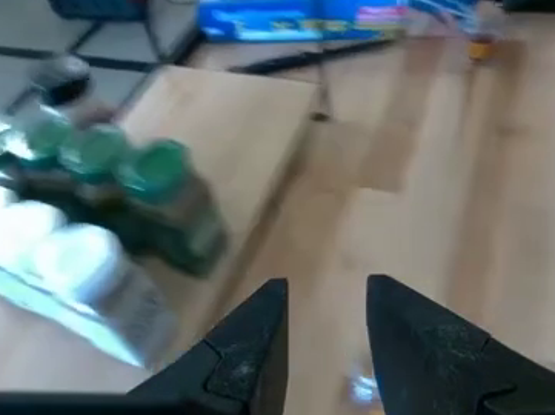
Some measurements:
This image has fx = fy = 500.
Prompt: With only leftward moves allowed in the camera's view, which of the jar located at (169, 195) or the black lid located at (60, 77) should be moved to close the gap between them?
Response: The jar

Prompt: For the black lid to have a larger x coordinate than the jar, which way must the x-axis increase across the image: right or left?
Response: Left

